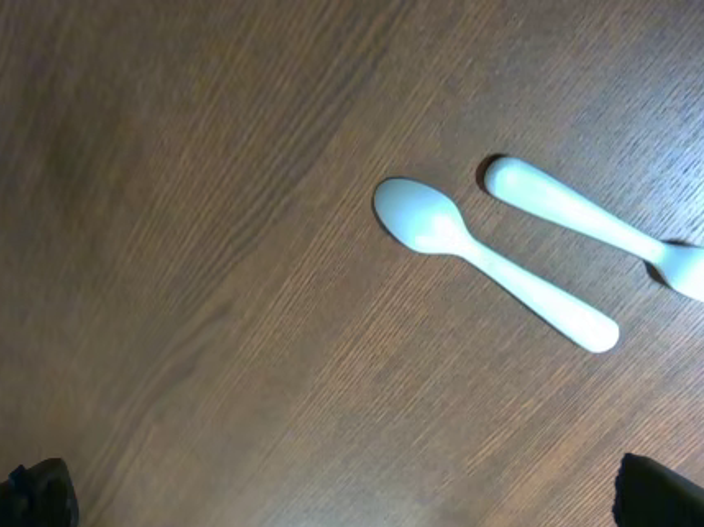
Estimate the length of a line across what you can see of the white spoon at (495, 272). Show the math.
Actual span ≈ 15.8 cm
Edges: (379, 186), (601, 351)
Span in the image = √((601 − 379)² + (351 − 186)²) = 277 px
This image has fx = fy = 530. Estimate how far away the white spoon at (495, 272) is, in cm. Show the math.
Depth = focal length × actual span ÷ span in the image = 530 × 15.8 ÷ 277 = 30.2 cm
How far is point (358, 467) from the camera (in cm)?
35.4
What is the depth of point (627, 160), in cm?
27.2
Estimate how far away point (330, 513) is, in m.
0.370
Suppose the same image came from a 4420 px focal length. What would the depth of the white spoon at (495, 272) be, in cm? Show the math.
Depth = focal length × actual span ÷ span in the image = 4420 × 15.8 ÷ 277 = 252.1 cm
